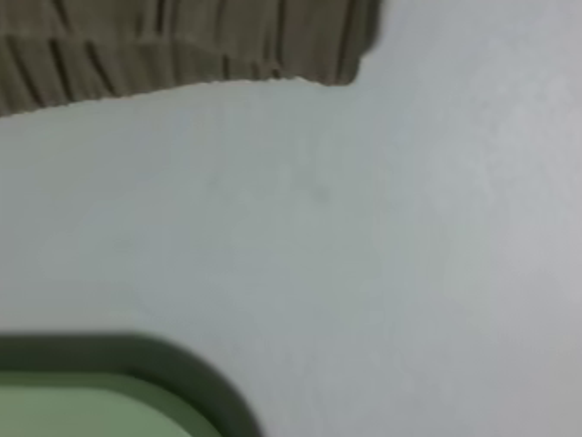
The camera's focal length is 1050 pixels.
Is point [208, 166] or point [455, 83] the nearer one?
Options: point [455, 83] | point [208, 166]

point [455, 83]

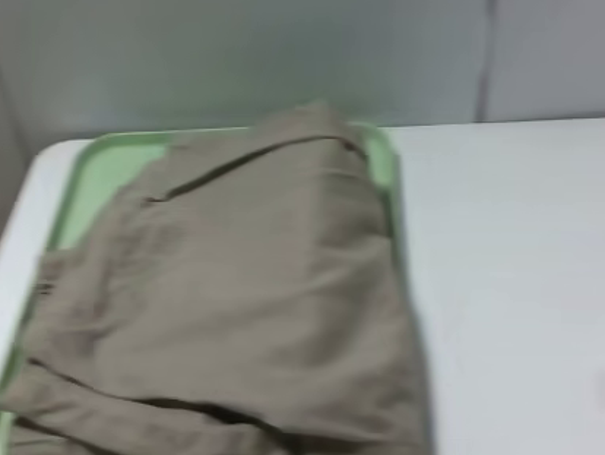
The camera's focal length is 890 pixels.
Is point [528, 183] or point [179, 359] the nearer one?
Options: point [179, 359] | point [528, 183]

point [179, 359]

